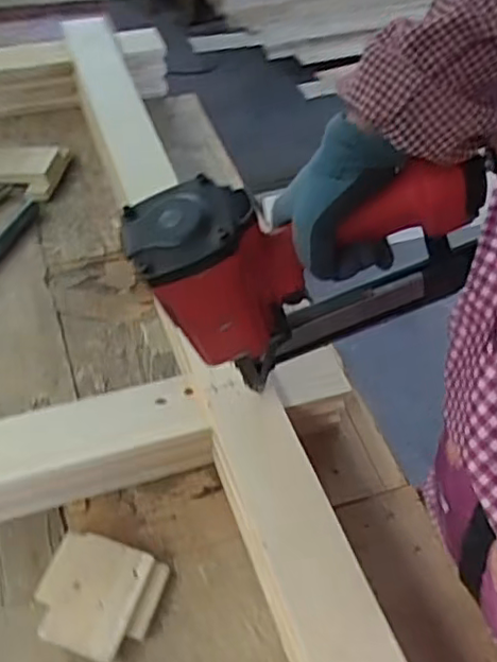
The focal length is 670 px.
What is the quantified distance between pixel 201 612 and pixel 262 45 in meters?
2.317

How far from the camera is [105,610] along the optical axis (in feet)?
1.859

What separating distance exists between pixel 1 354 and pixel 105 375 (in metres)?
0.124

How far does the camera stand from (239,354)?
22.15 inches

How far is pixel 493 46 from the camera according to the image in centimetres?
43.5

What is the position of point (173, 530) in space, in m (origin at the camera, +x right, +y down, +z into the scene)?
(-0.075, 0.200, 0.652)

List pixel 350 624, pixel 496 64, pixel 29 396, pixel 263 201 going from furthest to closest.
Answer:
pixel 263 201, pixel 29 396, pixel 350 624, pixel 496 64

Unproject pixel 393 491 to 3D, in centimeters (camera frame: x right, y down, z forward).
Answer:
(15.1, 16.8, 69.2)

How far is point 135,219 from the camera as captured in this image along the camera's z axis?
484mm

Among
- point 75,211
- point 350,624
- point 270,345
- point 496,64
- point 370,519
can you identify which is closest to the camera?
point 496,64

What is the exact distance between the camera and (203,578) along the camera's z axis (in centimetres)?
61.3

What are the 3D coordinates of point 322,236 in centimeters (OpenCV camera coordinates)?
(5.4, -6.9, 49.5)

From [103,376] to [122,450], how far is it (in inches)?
6.24

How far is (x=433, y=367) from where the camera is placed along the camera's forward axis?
1544 millimetres

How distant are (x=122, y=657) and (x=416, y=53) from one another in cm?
52.4

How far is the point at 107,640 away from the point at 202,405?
0.230m

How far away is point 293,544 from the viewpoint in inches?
22.02

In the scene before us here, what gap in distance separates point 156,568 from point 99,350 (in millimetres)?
283

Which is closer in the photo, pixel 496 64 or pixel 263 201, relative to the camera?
pixel 496 64

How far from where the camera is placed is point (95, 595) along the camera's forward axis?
1.879 feet

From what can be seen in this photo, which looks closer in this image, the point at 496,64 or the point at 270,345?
the point at 496,64

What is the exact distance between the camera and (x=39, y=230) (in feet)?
2.974
